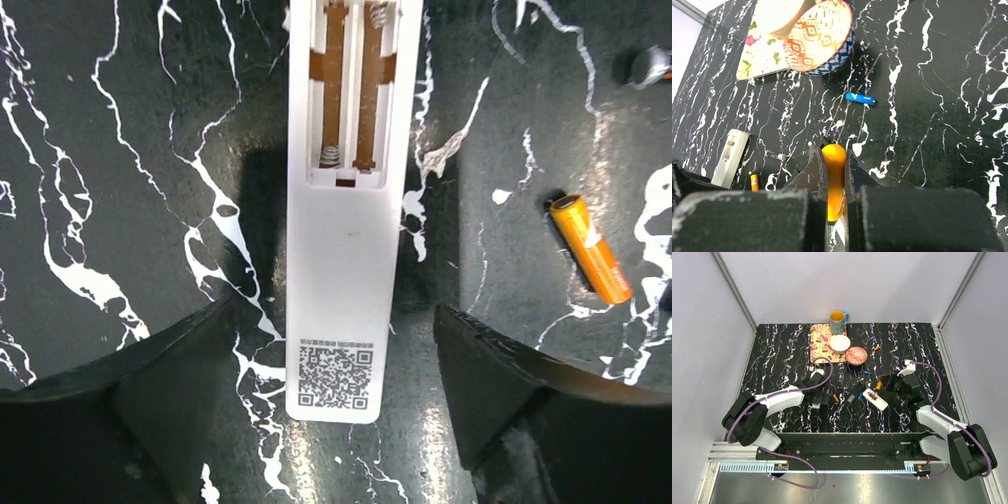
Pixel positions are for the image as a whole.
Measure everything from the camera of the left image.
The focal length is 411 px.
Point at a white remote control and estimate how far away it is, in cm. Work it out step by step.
Pixel: (346, 209)
Endpoints: (287, 210), (400, 212)
Span in pixels = √((400 - 287)² + (212 - 210)²) = 113 px
Physical span ≈ 3.4 cm
Depth = focal length × physical span / span in pixels = 411 × 3.4 / 113 = 12.4 cm
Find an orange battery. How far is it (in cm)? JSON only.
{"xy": [589, 246], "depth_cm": 13.8}
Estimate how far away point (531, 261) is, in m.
0.150
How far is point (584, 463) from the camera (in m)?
0.060
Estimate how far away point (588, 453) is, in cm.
5.8
